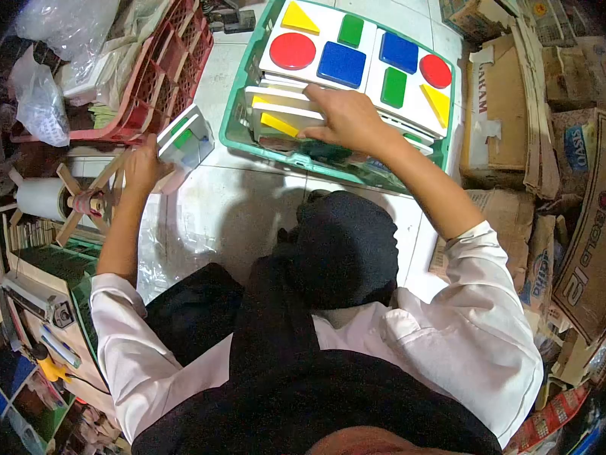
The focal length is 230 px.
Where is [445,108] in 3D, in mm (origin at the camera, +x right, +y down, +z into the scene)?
(305, -257, 382)

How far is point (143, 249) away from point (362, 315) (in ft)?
2.241

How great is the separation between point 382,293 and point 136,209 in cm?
39.4

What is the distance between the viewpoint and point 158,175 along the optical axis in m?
0.376

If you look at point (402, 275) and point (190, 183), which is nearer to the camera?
point (190, 183)

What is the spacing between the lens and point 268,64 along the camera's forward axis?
1.128ft

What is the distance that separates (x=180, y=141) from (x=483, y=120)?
2.840 ft

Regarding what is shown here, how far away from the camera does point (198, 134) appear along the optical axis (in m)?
0.454

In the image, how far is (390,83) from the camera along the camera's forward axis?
1.199ft

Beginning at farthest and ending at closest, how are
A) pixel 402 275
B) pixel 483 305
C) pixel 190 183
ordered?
pixel 402 275, pixel 190 183, pixel 483 305

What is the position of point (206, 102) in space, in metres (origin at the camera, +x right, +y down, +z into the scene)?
(-0.279, -0.361, 0.562)

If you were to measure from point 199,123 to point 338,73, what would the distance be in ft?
0.992

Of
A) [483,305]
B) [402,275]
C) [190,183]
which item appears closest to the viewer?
[483,305]

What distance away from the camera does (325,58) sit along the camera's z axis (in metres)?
0.346

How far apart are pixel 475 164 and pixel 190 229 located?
36.43 inches

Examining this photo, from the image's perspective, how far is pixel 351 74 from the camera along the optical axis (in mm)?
357

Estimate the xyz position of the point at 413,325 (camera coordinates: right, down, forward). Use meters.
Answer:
(0.103, 0.091, 0.185)

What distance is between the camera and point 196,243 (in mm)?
634

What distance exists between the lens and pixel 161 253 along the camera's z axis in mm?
629

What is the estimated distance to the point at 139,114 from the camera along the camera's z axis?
35.0cm

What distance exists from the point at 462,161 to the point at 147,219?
1.069 metres
